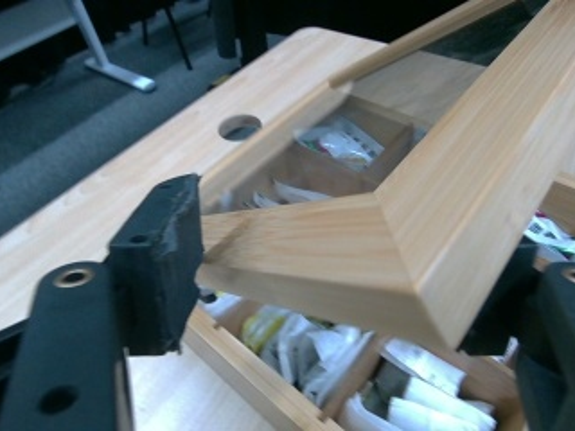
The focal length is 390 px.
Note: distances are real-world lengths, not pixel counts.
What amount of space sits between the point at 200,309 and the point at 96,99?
1.83 meters

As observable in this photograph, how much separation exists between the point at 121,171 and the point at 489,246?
405 millimetres

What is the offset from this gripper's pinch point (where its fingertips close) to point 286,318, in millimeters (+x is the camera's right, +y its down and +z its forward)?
(-8, 53, 112)

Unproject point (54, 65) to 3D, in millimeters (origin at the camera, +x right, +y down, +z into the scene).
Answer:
(-1186, -765, 1928)

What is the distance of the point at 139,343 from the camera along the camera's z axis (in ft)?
0.27

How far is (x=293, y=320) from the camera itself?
212 mm

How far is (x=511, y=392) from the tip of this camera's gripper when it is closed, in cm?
14.4

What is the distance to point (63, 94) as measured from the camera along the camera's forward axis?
5.892 ft

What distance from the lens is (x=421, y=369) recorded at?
0.20 m

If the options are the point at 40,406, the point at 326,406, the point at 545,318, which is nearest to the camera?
the point at 40,406

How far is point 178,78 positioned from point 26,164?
74.9cm

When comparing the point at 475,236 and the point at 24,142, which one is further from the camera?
the point at 24,142

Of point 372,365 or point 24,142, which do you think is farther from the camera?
point 24,142

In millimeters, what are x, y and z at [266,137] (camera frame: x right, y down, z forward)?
(-16, -60, 300)

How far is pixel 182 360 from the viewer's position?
0.27m

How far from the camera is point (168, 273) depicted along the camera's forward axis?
0.08 metres

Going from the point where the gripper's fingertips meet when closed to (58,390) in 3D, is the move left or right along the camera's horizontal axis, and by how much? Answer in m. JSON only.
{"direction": "left", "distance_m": 0.037}

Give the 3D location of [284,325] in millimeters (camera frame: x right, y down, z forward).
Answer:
(-2, 59, 210)

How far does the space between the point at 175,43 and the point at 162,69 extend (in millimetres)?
252

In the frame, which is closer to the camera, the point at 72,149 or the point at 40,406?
the point at 40,406

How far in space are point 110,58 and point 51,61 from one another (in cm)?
28.4

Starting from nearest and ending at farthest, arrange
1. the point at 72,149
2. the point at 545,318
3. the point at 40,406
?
the point at 40,406 → the point at 545,318 → the point at 72,149

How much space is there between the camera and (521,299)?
0.08 m

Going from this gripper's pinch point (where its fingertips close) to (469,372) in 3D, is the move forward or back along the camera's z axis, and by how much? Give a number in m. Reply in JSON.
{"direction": "forward", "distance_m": 0.085}

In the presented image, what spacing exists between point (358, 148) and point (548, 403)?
0.27 meters

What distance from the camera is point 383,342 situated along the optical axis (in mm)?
206

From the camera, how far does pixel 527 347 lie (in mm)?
72
